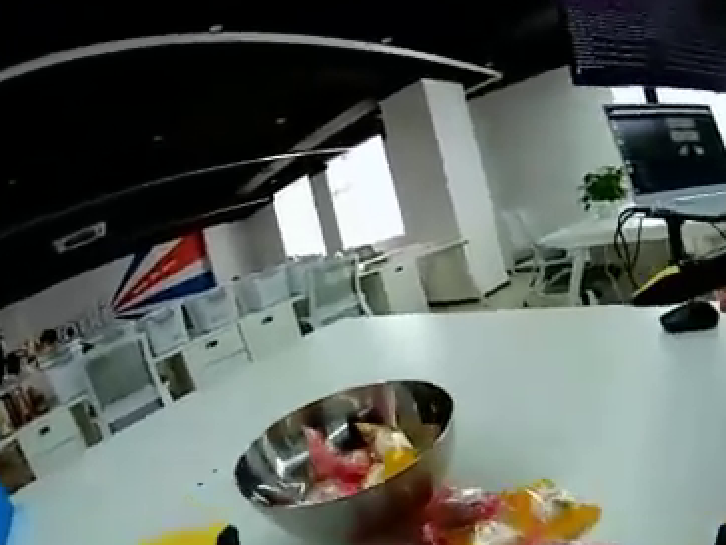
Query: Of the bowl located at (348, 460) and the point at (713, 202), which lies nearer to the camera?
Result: The bowl located at (348, 460).
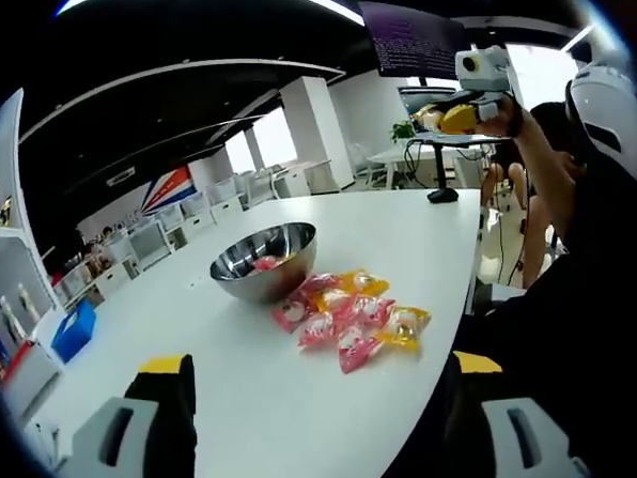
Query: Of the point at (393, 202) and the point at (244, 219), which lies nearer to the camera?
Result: The point at (393, 202).
